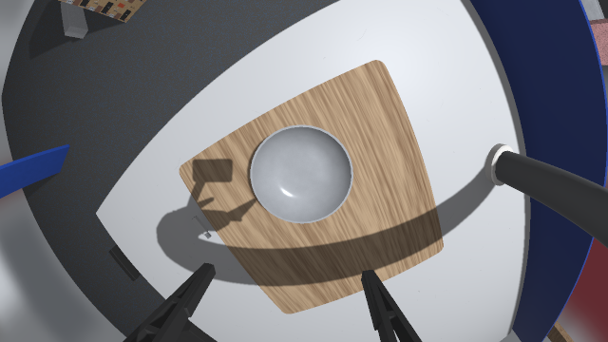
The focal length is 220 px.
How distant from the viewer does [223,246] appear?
403mm

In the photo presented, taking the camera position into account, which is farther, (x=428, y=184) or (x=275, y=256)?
(x=275, y=256)

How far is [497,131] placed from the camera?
328 mm

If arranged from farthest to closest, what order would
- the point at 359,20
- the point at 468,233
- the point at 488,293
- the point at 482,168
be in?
the point at 488,293 → the point at 468,233 → the point at 482,168 → the point at 359,20

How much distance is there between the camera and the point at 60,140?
122.2 centimetres

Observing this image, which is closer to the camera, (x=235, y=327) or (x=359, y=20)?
(x=359, y=20)

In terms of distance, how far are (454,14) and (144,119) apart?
165.3 cm

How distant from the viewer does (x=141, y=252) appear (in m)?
0.422

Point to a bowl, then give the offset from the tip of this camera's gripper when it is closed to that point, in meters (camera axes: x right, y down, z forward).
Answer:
(301, 174), offset (0.004, -0.039, 0.268)

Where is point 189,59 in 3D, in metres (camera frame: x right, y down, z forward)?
(-0.700, -0.683, 1.092)

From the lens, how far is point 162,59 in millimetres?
1084

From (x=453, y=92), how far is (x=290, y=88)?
293 mm

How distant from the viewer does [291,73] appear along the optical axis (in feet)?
1.037

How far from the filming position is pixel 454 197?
36.8 centimetres

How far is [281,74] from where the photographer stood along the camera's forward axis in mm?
317

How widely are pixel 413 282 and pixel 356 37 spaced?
0.526 metres

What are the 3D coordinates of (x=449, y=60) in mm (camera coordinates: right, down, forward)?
(263, -200, 298)

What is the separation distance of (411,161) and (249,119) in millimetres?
282
